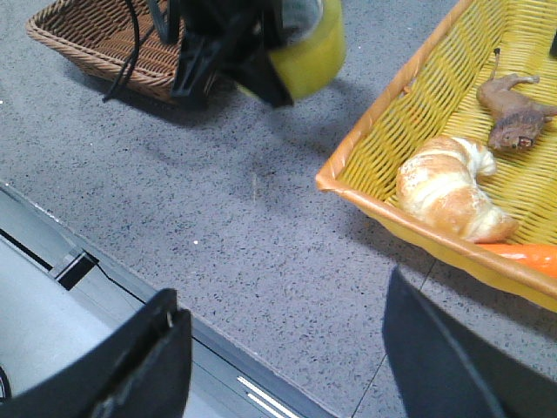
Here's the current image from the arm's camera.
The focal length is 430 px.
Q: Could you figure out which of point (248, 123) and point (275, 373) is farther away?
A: That would be point (248, 123).
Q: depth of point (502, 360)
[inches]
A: The camera is 2.9 inches from point (502, 360).
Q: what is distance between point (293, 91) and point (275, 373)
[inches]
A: 8.6 inches or so.
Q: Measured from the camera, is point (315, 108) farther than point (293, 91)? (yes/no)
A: yes
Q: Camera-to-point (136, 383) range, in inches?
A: I'd estimate 3.1 inches.
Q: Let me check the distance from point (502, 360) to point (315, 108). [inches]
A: Just about 16.1 inches.
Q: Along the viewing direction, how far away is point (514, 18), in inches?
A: That's 19.2 inches.
